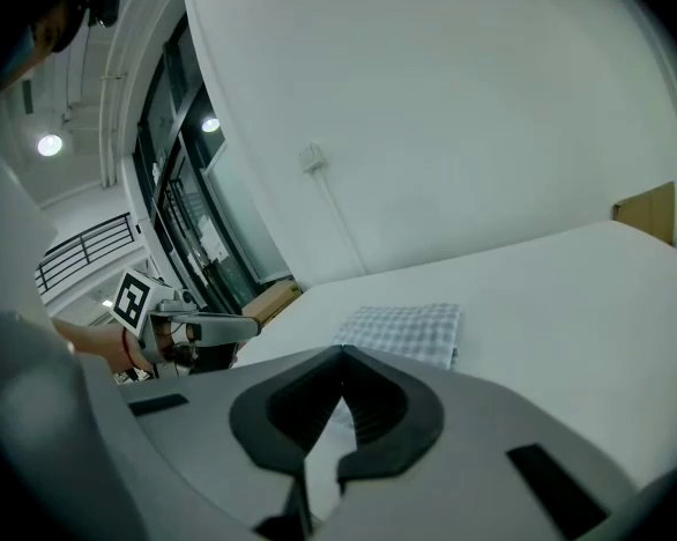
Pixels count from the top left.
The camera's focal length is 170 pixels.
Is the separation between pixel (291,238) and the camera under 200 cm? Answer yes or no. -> Yes
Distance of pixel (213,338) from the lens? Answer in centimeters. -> 16.5 cm
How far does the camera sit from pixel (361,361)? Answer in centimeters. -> 9.5 cm
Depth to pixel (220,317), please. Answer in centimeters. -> 17.9 cm
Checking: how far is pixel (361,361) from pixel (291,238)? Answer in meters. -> 0.764 m
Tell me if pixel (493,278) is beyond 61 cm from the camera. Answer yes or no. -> No
